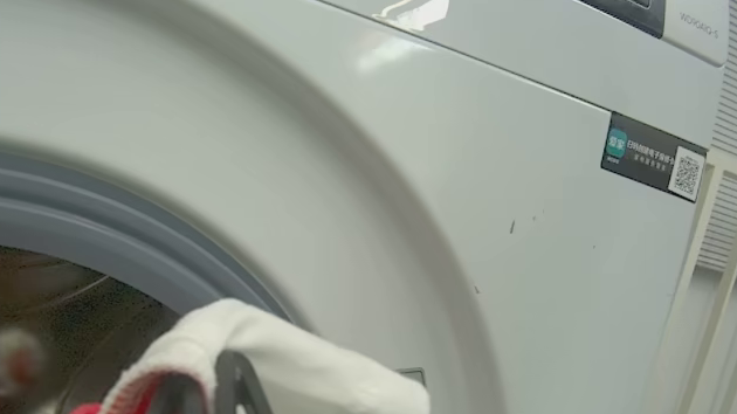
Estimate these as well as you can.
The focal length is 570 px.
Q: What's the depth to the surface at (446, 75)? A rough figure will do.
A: That's 233 mm.
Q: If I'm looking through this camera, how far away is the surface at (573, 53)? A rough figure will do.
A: I'd say 264 mm.
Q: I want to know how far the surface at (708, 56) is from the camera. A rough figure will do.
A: 306 mm.
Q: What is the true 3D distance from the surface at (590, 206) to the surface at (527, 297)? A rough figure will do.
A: The distance is about 48 mm.
